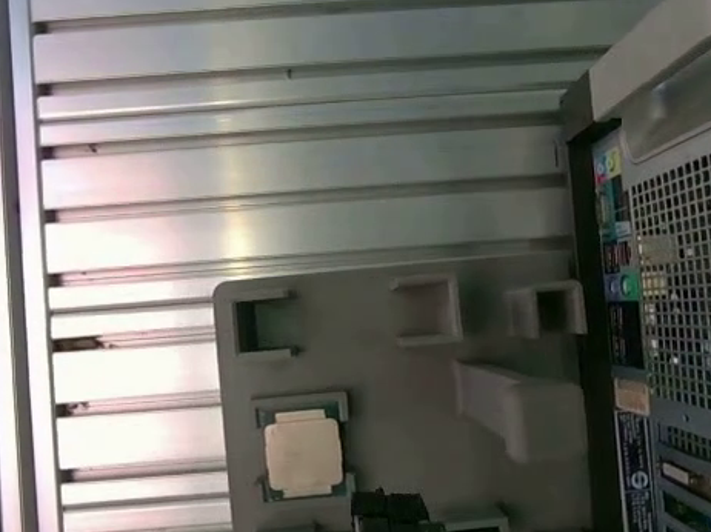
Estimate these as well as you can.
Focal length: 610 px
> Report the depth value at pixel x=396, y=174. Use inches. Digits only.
15.0
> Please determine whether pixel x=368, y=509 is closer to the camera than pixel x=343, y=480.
yep
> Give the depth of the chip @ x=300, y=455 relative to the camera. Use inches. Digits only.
13.6
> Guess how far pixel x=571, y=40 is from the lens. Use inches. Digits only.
15.3
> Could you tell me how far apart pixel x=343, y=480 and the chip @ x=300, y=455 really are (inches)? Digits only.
1.2
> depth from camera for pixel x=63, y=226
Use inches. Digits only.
14.6
